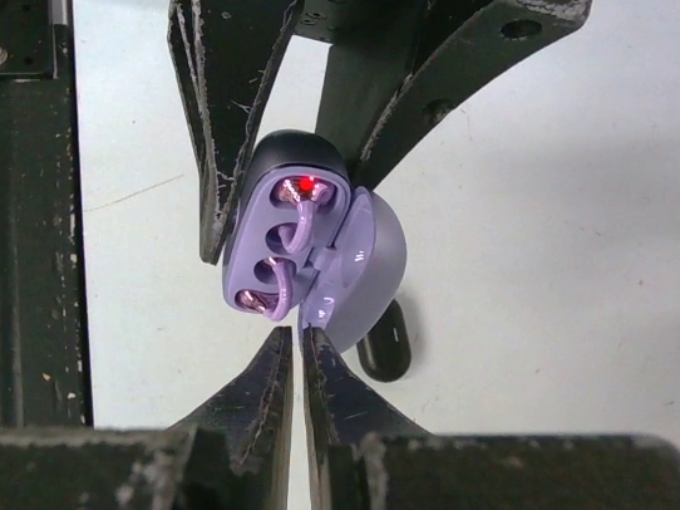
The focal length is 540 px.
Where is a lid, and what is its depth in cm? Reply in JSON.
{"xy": [363, 263], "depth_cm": 14.0}
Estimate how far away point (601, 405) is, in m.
0.44
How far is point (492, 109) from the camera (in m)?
0.46
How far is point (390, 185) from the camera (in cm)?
43.2
